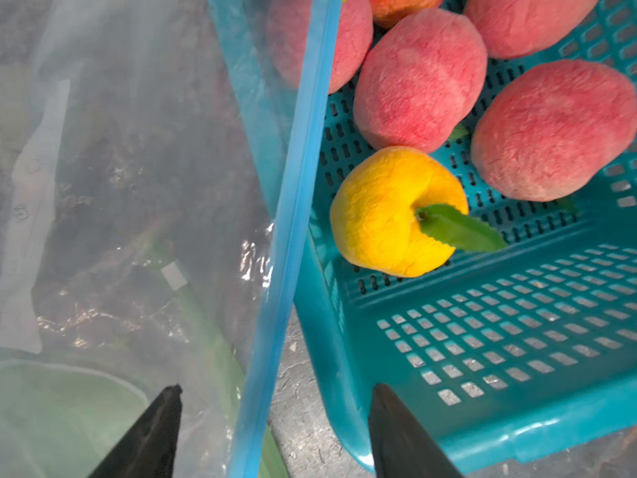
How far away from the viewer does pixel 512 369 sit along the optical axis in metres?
0.154

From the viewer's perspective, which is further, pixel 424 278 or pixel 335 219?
pixel 424 278

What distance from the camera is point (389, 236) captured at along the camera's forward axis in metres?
0.167

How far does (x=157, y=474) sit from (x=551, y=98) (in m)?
0.240

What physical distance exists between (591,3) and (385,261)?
0.188 m

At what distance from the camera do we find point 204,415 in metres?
0.207

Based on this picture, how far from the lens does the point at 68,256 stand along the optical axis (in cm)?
19.9

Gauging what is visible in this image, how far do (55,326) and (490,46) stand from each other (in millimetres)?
347

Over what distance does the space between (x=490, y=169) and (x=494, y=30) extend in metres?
0.081

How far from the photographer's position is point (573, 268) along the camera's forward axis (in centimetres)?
22.0

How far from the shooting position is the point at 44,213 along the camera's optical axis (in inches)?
7.77

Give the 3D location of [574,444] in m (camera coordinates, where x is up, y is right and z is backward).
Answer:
(-0.072, 0.094, -0.133)

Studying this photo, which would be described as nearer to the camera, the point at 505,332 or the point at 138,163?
the point at 505,332

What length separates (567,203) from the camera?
252 mm

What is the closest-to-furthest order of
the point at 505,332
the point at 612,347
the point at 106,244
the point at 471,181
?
the point at 612,347 < the point at 505,332 < the point at 106,244 < the point at 471,181

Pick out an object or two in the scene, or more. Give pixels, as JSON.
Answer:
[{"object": "clear zip-top bag", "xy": [21, 204]}]

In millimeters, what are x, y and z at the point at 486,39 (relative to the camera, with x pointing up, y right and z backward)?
(122, 107, -216)

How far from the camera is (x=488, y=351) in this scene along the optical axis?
166 mm
